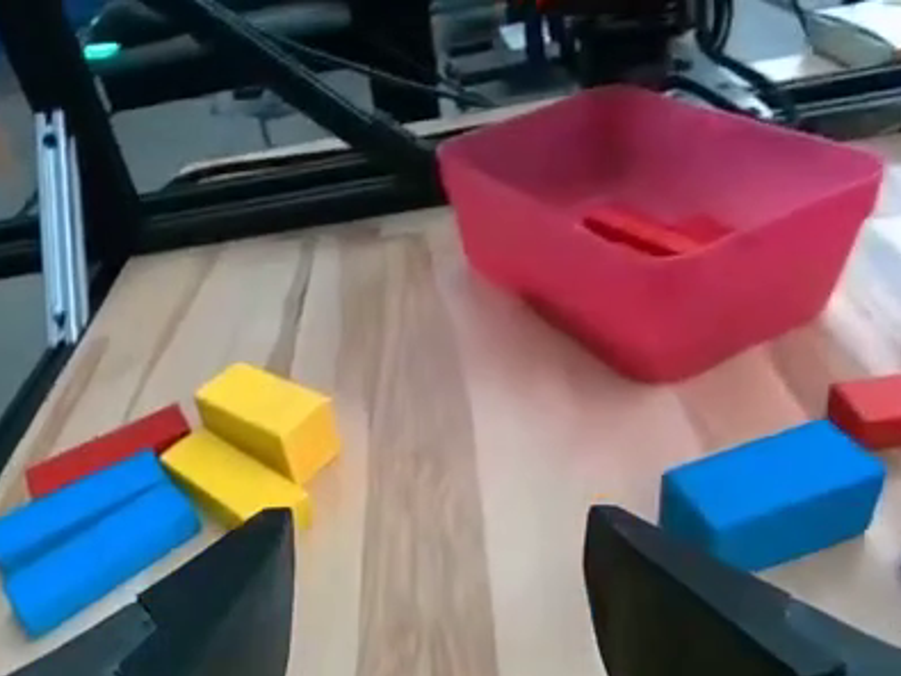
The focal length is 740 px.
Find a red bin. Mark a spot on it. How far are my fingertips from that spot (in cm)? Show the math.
Where the fingertips would meet: at (433, 542), depth ≈ 10.9 cm
Red bin: at (696, 298), depth ≈ 29.0 cm
Ahead = object depth - fingertip depth = 29.0 - 10.9 = 18.1 cm
Right of the fingertips ≈ 12.1 cm
Down from the fingertips ≈ -6.5 cm
Straight-line distance = √(ahead² + right² + down²) = √(18.1² + 12.1² + (-6.5)²) = 22.7 cm
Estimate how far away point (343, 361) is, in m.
0.382
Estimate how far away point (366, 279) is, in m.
0.444
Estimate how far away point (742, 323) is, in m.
0.313
